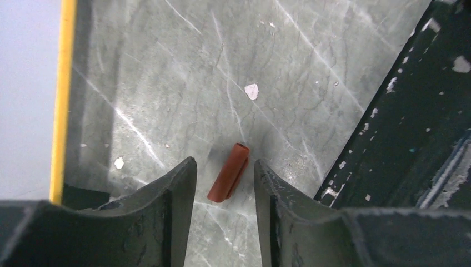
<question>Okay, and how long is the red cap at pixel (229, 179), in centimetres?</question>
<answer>~4.3 centimetres</answer>
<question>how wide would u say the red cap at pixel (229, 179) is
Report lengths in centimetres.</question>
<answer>~1.5 centimetres</answer>
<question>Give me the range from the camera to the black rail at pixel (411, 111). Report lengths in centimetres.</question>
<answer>~15.3 centimetres</answer>
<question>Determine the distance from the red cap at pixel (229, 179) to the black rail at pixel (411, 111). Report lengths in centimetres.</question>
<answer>~12.7 centimetres</answer>
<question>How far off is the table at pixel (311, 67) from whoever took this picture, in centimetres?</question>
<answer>~15.5 centimetres</answer>
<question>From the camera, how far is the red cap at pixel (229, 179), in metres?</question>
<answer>~0.161 metres</answer>
